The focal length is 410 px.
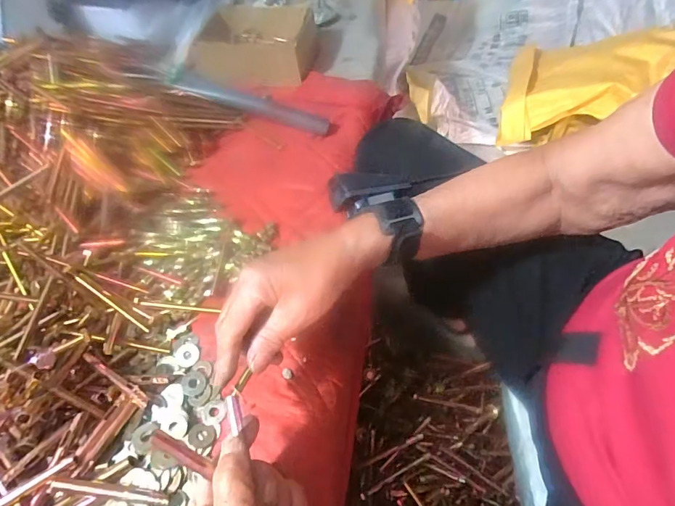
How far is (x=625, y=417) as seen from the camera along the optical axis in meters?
0.262

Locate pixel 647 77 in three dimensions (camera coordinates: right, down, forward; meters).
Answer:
(0.716, -0.405, 0.938)

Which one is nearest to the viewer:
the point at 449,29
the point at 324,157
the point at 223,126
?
the point at 324,157

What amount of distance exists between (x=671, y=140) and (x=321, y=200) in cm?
33.6

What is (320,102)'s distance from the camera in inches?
24.29

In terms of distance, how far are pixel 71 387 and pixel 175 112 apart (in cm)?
38.7

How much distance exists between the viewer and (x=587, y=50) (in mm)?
1094

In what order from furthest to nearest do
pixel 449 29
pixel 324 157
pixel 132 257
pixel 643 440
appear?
pixel 449 29 → pixel 324 157 → pixel 132 257 → pixel 643 440

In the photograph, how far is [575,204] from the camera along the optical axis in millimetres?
335

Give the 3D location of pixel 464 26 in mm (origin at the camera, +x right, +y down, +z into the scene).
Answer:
(469, -835, 1496)

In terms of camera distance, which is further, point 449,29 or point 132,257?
point 449,29

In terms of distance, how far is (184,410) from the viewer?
1.176 ft

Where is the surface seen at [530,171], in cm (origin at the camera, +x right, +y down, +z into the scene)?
(15.7, -6.6, 33.0)

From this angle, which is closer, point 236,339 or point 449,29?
point 236,339

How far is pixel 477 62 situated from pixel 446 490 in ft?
4.206

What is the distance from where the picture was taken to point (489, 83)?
1290 mm

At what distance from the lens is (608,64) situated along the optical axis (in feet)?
3.218

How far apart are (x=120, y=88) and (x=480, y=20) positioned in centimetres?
138.4

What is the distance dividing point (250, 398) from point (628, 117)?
36.2 cm

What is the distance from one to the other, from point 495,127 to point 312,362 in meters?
1.036

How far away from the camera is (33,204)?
47.8 cm

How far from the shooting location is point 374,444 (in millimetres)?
583

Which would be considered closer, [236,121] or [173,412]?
[173,412]
